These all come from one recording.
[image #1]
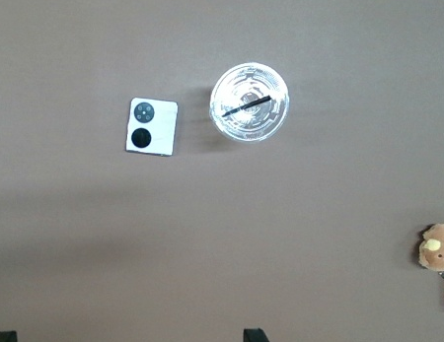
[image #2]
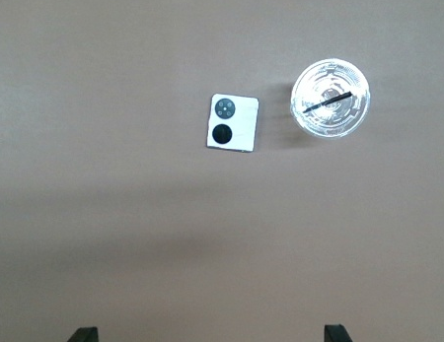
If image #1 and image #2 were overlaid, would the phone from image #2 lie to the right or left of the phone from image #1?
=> right
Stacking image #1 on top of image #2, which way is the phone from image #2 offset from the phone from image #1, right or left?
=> right
